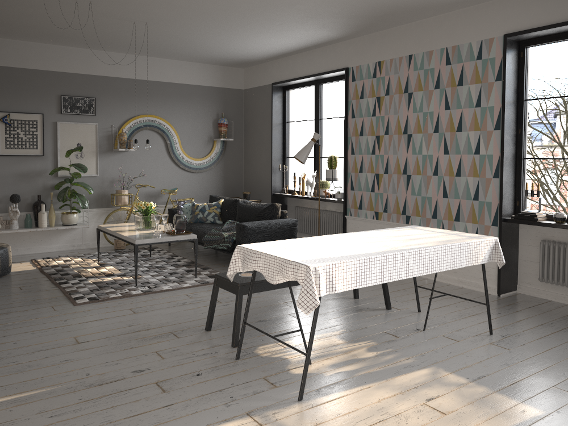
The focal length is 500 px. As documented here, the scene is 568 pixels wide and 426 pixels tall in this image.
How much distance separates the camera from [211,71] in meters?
8.58

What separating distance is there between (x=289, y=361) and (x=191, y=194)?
18.1ft

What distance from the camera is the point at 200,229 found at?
278 inches

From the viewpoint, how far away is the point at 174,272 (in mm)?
6008

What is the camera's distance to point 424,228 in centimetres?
440

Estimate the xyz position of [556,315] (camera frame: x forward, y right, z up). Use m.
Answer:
(4.55, 2.42, -0.91)

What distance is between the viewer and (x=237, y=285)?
378 cm

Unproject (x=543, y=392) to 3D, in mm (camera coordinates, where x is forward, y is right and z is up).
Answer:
(3074, 1546, -1066)

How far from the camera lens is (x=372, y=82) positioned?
21.0 ft

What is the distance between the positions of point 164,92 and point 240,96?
1.45 m

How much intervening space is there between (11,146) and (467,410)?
260 inches

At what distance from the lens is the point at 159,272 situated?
6040mm

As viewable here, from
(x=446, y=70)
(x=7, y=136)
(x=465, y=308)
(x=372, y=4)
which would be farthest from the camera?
(x=7, y=136)

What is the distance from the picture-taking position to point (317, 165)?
7736mm

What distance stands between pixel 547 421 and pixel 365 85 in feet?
15.4

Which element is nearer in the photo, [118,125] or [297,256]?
[297,256]

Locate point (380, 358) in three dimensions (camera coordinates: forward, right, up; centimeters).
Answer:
(357, 67, -100)

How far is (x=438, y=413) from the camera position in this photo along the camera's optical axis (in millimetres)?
2819

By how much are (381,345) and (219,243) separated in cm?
302

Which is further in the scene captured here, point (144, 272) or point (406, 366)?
point (144, 272)

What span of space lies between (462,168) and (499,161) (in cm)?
43

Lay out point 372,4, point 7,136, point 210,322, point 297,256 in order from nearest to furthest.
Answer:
point 297,256 → point 210,322 → point 372,4 → point 7,136
